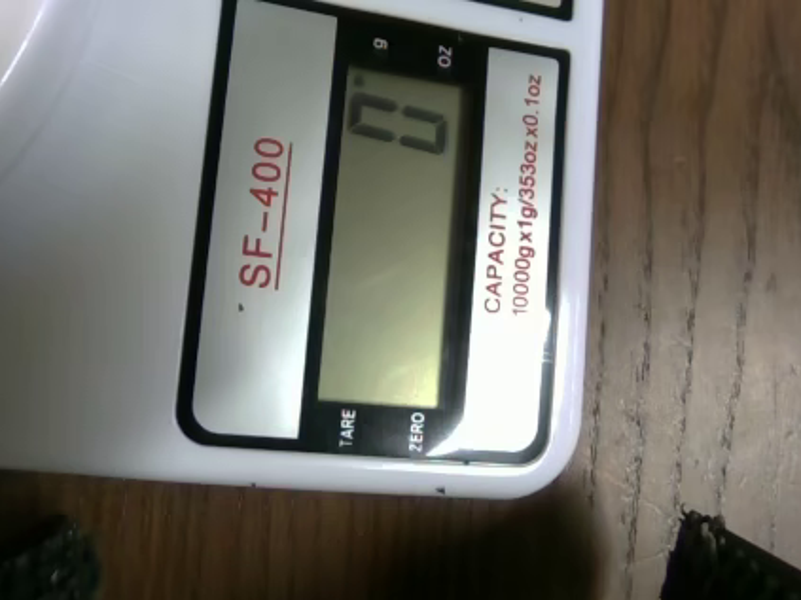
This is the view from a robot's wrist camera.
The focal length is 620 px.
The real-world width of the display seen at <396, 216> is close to 0.019 metres.
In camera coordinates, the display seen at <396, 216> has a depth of 0.096 metres.
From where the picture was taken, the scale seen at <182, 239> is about 0.089 metres away.
